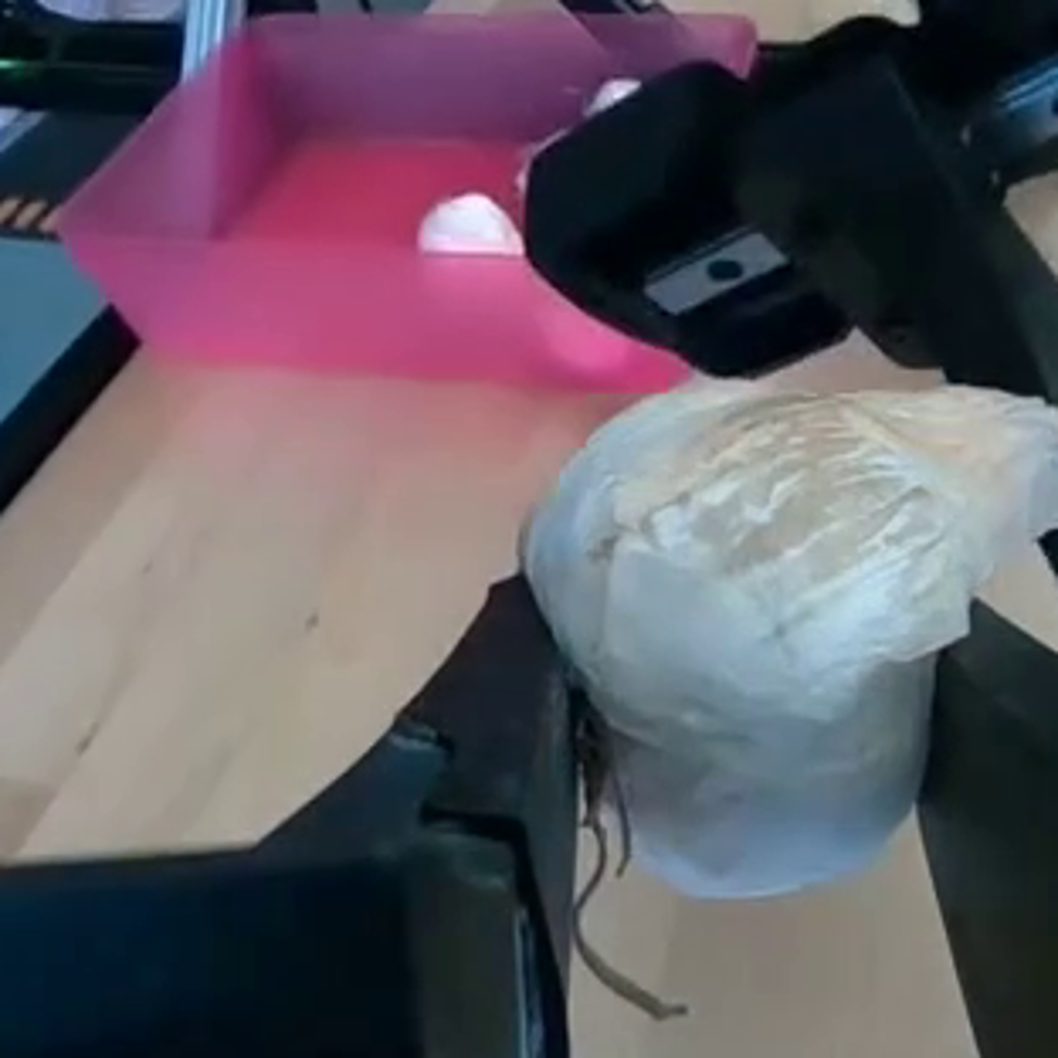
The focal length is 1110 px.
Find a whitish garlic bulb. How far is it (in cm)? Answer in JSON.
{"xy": [785, 615], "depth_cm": 8.4}
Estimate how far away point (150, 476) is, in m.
0.418
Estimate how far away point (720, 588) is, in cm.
8.5
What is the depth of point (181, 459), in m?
0.422
